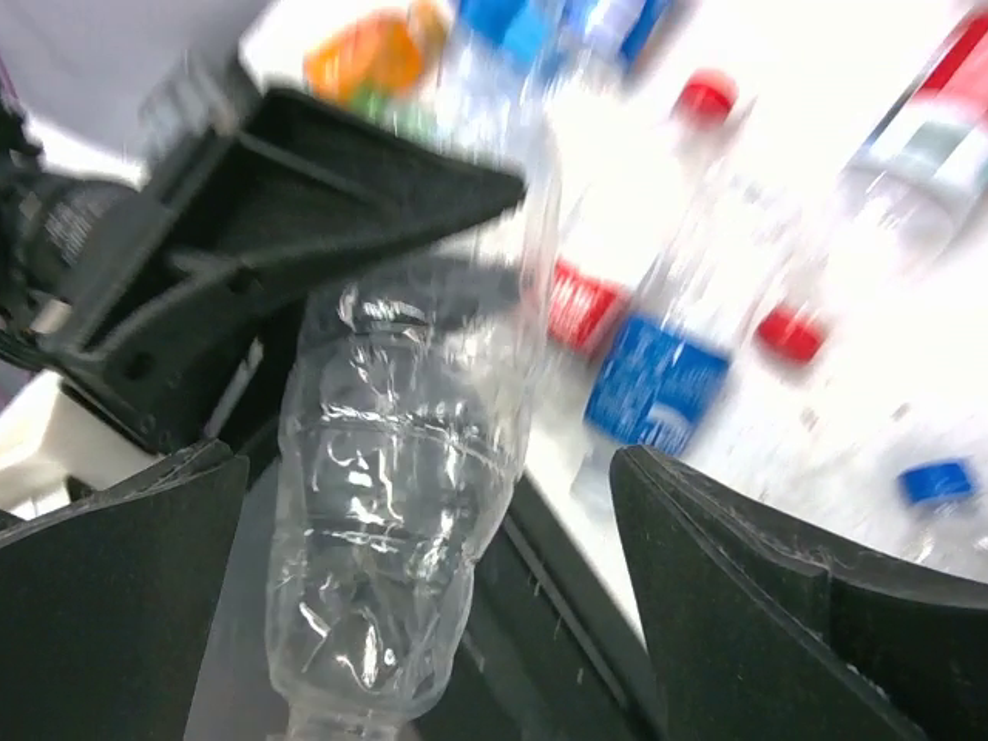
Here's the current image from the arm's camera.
To check whether a tray fits between them, you run a ruler from the bottle at pixel x=422, y=340 toward the red cap at pixel x=709, y=93. Which way in the picture does it point, left or right?
A: left
B: right
B
To get the red cap at pixel x=709, y=93 out of the picture by the longest sideways route, do I slide it right or left?
A: left
B: right
A
Suppose one were moved onto the camera's line of sight to the other, both keeping their distances. Which of the bottle at pixel x=422, y=340 or the red cap at pixel x=709, y=93 would do the blocking?
A: the red cap
B: the bottle
B
